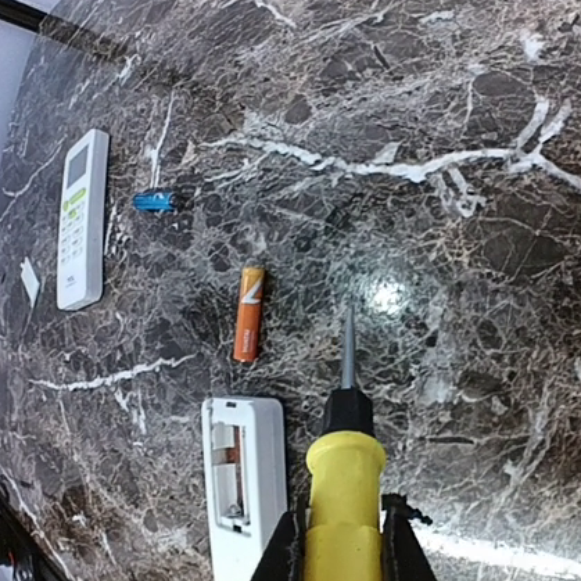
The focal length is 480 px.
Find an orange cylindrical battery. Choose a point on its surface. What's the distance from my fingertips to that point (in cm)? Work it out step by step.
Where the fingertips would meet: at (343, 531), depth ≈ 9.4 cm
Orange cylindrical battery: at (251, 276), depth ≈ 21.5 cm
Ahead = object depth - fingertip depth = 21.5 - 9.4 = 12.1 cm
Right of the fingertips ≈ -4.1 cm
Down from the fingertips ≈ -5.8 cm
Distance = sqrt(ahead^2 + right^2 + down^2) = sqrt(12.1^2 + (-4.1)^2 + (-5.8)^2) = 14.0 cm
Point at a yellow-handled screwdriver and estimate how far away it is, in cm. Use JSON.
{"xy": [347, 459], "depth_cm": 10.0}
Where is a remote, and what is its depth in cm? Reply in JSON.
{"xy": [82, 212], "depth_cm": 31.4}
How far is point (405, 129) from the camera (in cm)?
18.5
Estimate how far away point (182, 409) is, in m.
0.25
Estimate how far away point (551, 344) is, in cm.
14.6
